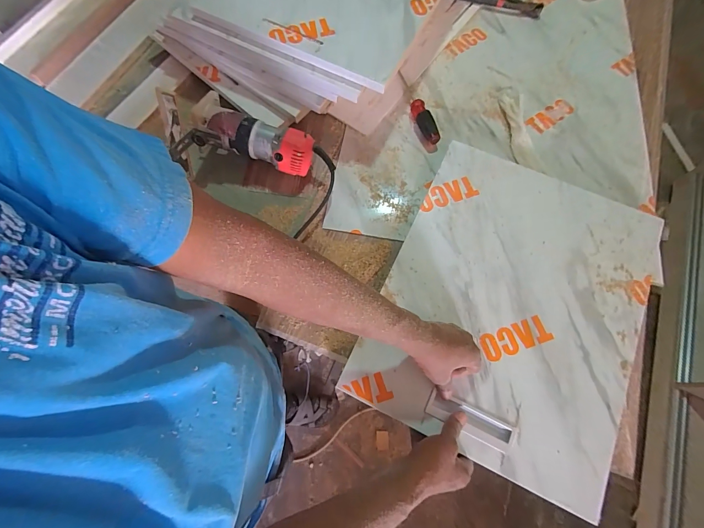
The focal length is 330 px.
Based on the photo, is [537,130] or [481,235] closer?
[481,235]

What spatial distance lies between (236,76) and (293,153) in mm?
244

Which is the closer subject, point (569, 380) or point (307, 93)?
point (569, 380)

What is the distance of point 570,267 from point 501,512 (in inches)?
43.25

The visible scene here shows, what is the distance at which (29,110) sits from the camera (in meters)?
0.171

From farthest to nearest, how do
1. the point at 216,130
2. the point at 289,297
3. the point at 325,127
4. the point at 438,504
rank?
the point at 438,504
the point at 325,127
the point at 216,130
the point at 289,297

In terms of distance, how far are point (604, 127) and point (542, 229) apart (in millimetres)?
339

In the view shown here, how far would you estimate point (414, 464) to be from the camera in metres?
0.409

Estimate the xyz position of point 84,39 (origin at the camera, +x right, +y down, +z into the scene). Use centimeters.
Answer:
(-67.9, -56.9, 83.4)

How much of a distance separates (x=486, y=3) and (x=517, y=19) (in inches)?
3.54

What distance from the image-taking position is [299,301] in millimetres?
330

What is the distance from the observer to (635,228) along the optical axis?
59.4 centimetres

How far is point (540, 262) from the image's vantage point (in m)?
0.564

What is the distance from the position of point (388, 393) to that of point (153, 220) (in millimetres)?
406

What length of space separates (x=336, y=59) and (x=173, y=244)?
496mm

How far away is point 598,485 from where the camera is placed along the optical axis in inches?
18.22

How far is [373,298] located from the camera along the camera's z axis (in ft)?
1.242

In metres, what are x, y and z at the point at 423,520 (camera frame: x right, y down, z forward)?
(0.254, 0.910, 1.171)

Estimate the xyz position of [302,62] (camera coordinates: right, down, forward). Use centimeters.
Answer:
(-9.0, -36.9, 60.1)

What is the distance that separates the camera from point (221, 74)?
2.280 ft

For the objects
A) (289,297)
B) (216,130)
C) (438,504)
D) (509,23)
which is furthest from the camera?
(438,504)

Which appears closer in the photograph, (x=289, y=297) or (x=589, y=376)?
(x=289, y=297)

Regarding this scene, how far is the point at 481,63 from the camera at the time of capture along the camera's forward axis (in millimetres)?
773
